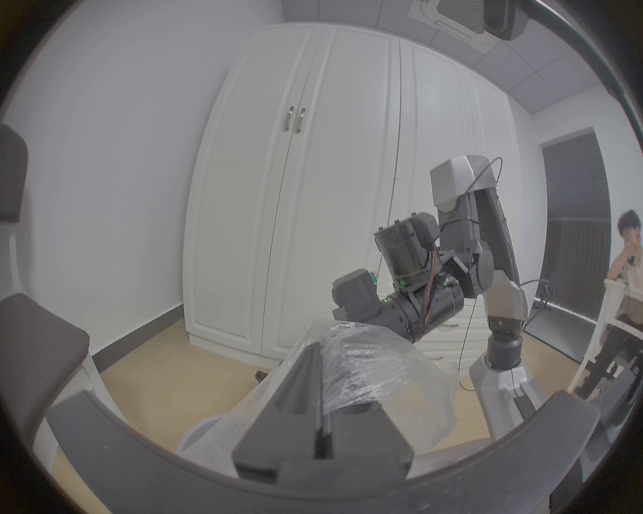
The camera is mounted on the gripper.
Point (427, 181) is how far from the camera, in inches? 22.2 in
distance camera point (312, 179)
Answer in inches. 22.8 in
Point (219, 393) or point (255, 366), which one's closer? point (219, 393)
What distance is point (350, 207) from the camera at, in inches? 23.2 in
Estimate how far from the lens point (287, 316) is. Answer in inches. 25.6 in
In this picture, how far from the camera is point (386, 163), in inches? 22.1 in
